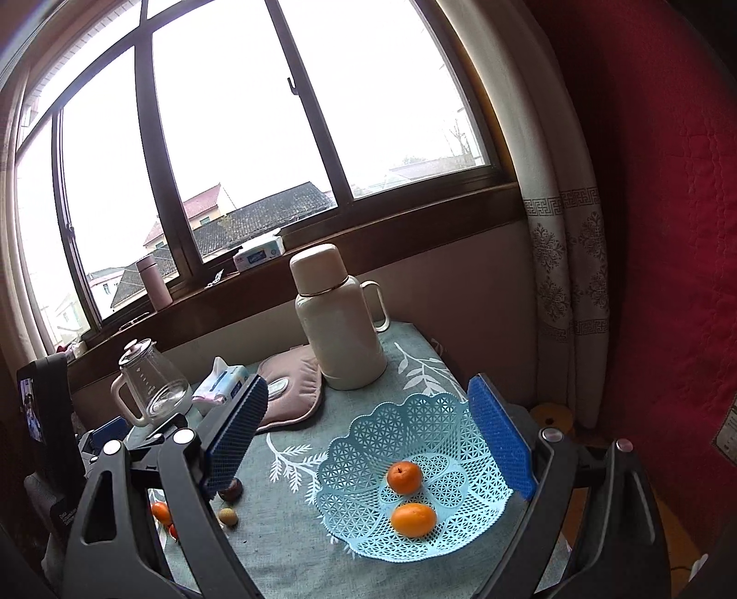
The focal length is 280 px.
How far into the scene is the spot at (594, 294), counting from the camera?
A) 1028 mm
B) 399 mm
C) 640 mm
D) 248 mm
C) 640 mm
closest to cam between the spot at (494, 108) and the spot at (219, 196)?
A) the spot at (219, 196)
B) the spot at (494, 108)
B) the spot at (494, 108)
In this image, is the spot at (269, 114) over 350 mm away from the camera?
A) Yes
B) No
A) Yes
The spot at (235, 320) is how far from the camera?
A) 2575 mm
B) 1084 mm
C) 1671 mm
D) 704 mm
D) 704 mm
How far from the camera would you say the spot at (583, 327) is?
A) 327 mm
B) 689 mm
B) 689 mm
Guess how far the spot at (182, 140) is from the lens.
A) 665 mm
B) 262 mm
C) 418 mm
D) 165 mm
A) 665 mm
